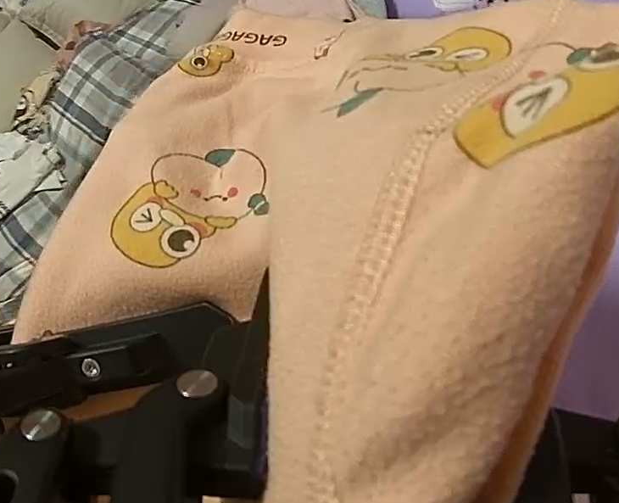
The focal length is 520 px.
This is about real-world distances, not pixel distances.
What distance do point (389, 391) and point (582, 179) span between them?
3.9 centimetres

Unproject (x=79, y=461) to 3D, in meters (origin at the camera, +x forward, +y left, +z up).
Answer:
(0.073, 0.036, -0.034)

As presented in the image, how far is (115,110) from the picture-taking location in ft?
3.83

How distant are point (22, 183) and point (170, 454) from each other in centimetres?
116.3

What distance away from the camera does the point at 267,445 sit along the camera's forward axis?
0.08 meters

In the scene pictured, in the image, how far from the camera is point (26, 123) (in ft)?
3.81

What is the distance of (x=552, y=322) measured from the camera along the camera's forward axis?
6.7 cm

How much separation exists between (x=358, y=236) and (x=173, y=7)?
4.998 feet

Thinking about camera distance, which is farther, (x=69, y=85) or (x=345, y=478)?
(x=69, y=85)

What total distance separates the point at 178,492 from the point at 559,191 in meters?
0.07

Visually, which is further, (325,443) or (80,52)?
(80,52)

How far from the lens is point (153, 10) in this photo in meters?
1.38

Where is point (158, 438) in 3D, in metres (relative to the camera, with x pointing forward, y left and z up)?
(0.073, 0.023, -0.029)

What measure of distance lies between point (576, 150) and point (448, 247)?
0.075 ft

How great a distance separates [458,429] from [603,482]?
0.101ft

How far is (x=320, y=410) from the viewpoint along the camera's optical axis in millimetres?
71

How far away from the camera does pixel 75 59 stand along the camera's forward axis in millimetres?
1214

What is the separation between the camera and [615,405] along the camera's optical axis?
27.8cm

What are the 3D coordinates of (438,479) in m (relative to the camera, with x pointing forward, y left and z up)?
(0.064, -0.016, -0.031)

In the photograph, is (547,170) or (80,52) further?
(80,52)

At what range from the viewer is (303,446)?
7.1 cm
